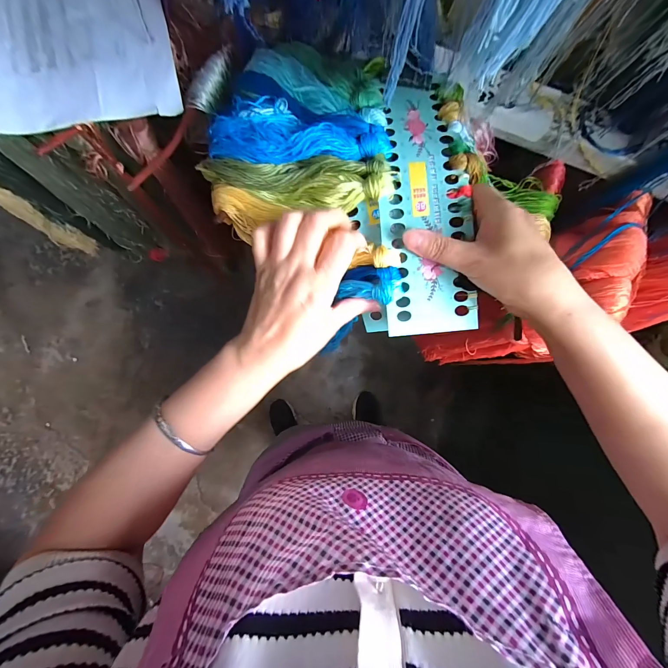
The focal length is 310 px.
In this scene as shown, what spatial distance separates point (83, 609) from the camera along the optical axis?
0.645 ft

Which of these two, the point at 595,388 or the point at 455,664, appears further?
the point at 595,388

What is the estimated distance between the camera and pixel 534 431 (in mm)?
757

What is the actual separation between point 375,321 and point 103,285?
4.514 feet

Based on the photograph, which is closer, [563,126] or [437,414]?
[563,126]

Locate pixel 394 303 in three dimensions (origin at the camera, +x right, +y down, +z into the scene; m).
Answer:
(0.055, -0.028, 0.285)

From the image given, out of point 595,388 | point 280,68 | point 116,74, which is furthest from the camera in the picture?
point 116,74

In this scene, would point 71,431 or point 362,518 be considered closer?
point 362,518

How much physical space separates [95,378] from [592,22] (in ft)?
5.195

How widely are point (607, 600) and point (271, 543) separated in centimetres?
18.4

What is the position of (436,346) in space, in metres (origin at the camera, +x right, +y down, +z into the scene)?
(0.221, 0.028, 0.671)

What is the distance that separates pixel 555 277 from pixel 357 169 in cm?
18.4

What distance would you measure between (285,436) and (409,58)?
2.112ft

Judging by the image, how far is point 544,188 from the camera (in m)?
0.349

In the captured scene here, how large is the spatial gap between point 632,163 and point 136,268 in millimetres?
1420

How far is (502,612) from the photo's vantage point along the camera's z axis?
15.8 centimetres

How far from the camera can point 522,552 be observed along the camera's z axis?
185 mm

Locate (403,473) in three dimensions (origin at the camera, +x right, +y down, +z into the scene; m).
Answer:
(0.055, 0.110, 0.246)

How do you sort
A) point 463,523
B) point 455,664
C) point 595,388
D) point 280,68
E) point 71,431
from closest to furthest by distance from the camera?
point 455,664 → point 463,523 → point 595,388 → point 280,68 → point 71,431

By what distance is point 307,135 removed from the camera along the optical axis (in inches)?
11.00

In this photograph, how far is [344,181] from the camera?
0.282 meters

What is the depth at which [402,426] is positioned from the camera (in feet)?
4.366

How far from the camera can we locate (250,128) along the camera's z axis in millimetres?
292
